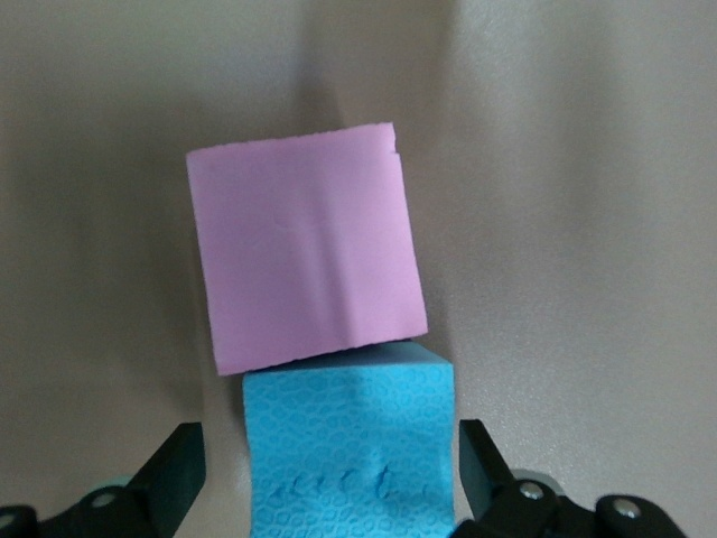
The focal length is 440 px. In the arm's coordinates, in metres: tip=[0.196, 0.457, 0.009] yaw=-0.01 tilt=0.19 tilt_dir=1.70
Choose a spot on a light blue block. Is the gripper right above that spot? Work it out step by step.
Light blue block: at (350, 428)
Where the gripper would land: (332, 428)
Gap right in the picture: about 0.009 m
Gap up in the picture: about 0.011 m
Picture right, in the arm's axes = (cos(yaw), sin(yaw)) = (cos(-0.01), sin(-0.01)) = (1.000, -0.010)
Picture up, in the arm's axes = (-sin(yaw), cos(yaw)) = (0.010, 1.000)
Move = gap right * picture right + gap up * picture up = 0.009 * (1.000, -0.010) + 0.011 * (0.010, 1.000) = (0.009, 0.011) m
Target = tip + move = (0.196, 0.457) + (0.009, 0.011) = (0.205, 0.468) m
Length of the move = sqrt(0.009^2 + 0.011^2) = 0.014 m
Lined up (within 0.02 m)? 0.014 < 0.02, so yes
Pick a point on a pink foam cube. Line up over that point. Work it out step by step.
Pink foam cube: at (303, 215)
Where the gripper would land: (332, 428)
Gap right in the picture: about -0.004 m
Gap up in the picture: about 0.072 m
Picture right, in the arm's axes = (cos(yaw), sin(yaw)) = (cos(-0.01), sin(-0.01)) = (1.000, -0.010)
Picture up, in the arm's axes = (-sin(yaw), cos(yaw)) = (0.010, 1.000)
Move = gap right * picture right + gap up * picture up = -0.004 * (1.000, -0.010) + 0.072 * (0.010, 1.000) = (-0.003, 0.072) m
Target = tip + move = (0.196, 0.457) + (-0.003, 0.072) = (0.193, 0.529) m
Length of the move = sqrt((-0.003)^2 + 0.072^2) = 0.072 m
Already lined up (within 0.02 m)? 0.072 >= 0.02, so no
